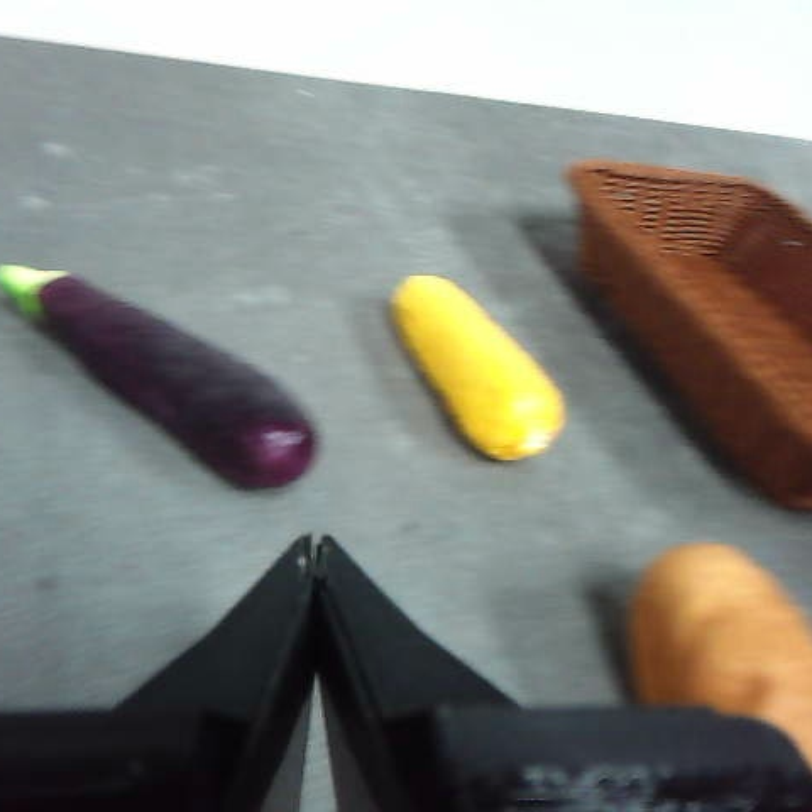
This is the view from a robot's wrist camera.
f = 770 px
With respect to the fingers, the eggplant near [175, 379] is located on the left.
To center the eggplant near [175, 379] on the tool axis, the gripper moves 5.8 cm to the left and 2.9 cm down.
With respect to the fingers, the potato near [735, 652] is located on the right.
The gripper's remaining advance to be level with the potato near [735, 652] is 8.8 cm.
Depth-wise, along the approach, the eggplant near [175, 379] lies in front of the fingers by 18.8 cm.
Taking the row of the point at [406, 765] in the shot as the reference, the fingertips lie above it.
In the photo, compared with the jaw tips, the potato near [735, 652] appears lower.
